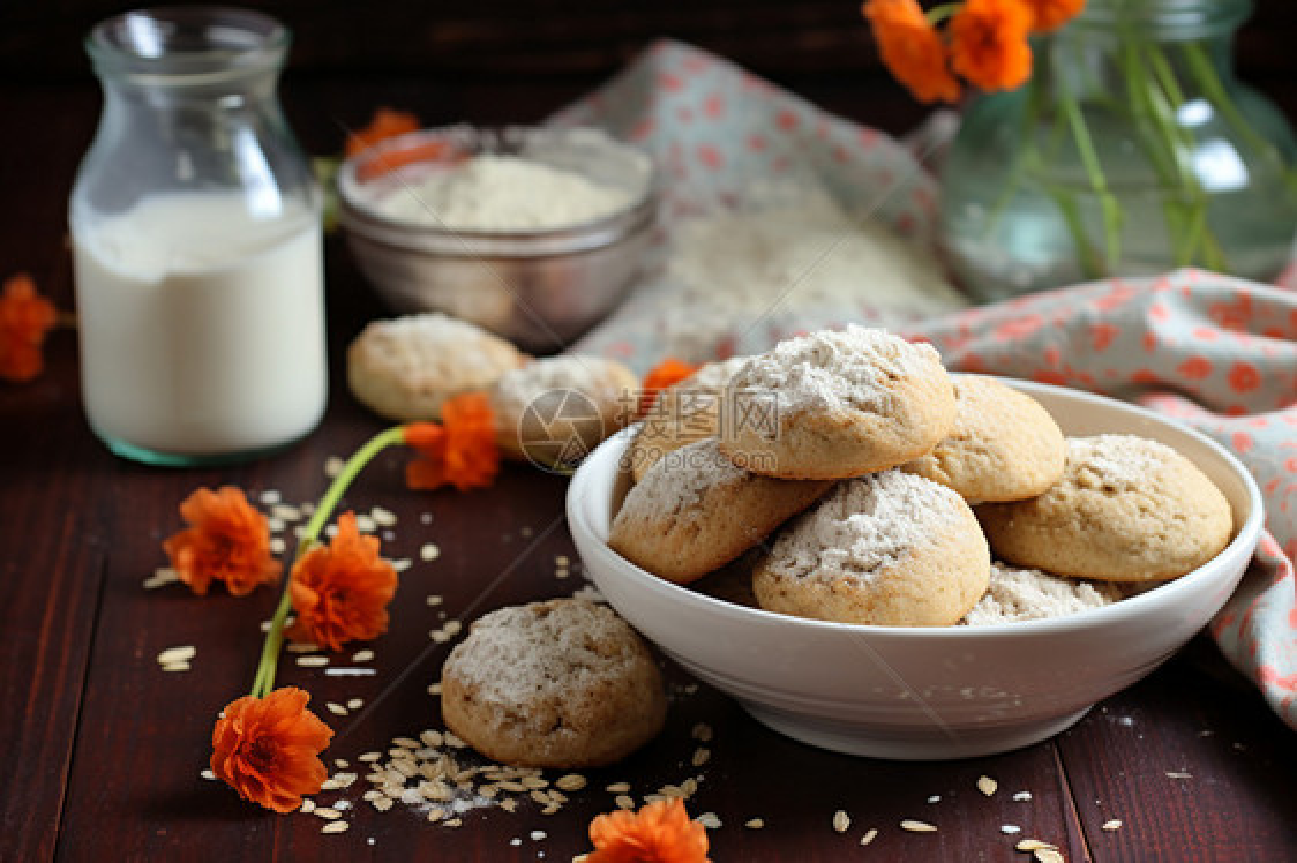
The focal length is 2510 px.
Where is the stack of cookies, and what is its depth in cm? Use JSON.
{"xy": [901, 492], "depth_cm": 69.4}
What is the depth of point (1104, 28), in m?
0.970
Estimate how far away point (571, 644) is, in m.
0.736
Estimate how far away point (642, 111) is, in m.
1.164
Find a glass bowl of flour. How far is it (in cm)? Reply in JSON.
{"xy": [501, 224], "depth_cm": 100.7}
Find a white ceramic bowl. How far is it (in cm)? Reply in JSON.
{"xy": [921, 665], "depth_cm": 66.8}
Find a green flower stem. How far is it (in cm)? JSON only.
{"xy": [308, 543], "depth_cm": 82.5}
